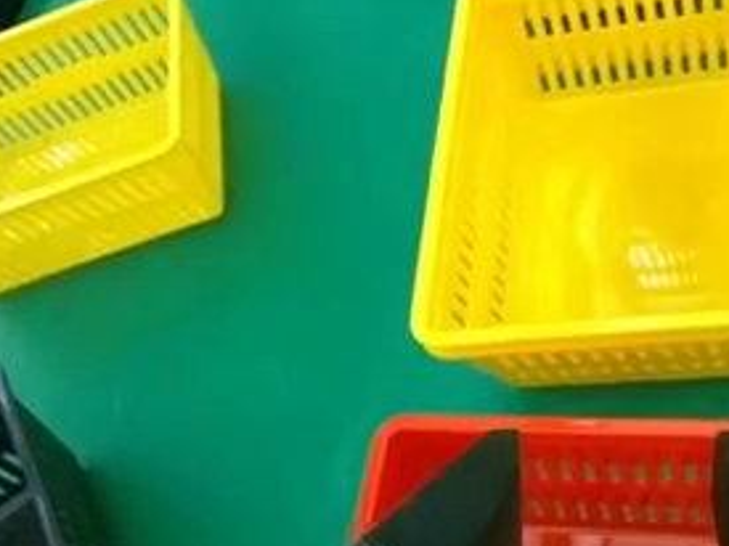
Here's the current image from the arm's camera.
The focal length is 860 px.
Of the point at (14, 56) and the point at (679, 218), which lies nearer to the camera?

Should be the point at (679, 218).

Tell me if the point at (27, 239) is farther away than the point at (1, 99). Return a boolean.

False

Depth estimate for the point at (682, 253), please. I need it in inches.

Around 11.9 in.

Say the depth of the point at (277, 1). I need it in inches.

19.2 in.

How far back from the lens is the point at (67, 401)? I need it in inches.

Estimated at 15.6 in.

